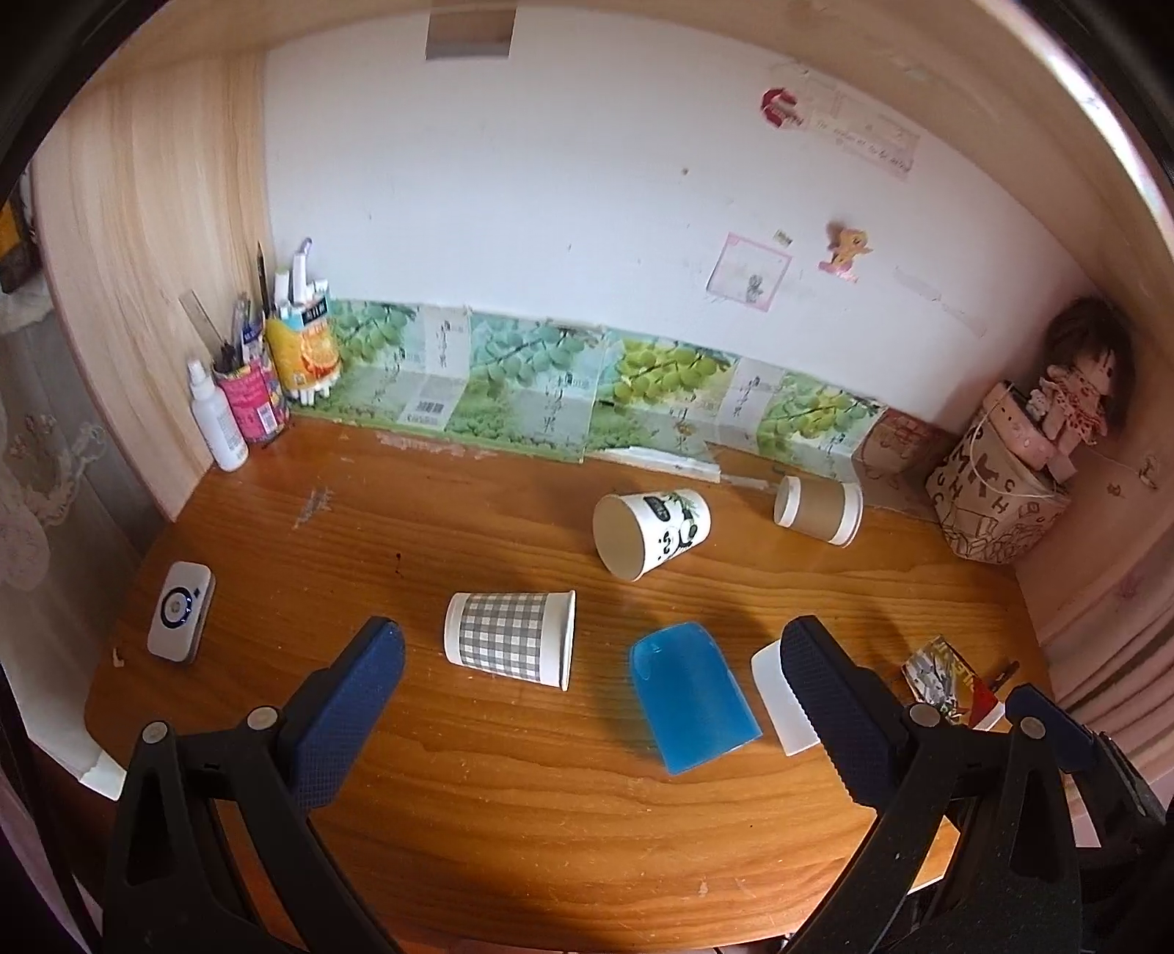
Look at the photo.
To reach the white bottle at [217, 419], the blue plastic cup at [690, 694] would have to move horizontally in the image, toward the left.
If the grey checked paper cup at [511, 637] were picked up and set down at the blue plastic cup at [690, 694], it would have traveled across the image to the right.
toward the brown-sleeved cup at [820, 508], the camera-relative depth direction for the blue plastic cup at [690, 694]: farther
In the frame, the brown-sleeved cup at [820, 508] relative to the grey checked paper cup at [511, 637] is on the right.
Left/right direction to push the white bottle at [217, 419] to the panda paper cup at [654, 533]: right.
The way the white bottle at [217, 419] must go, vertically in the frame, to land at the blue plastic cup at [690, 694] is down.
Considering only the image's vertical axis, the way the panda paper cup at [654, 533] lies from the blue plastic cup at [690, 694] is up.
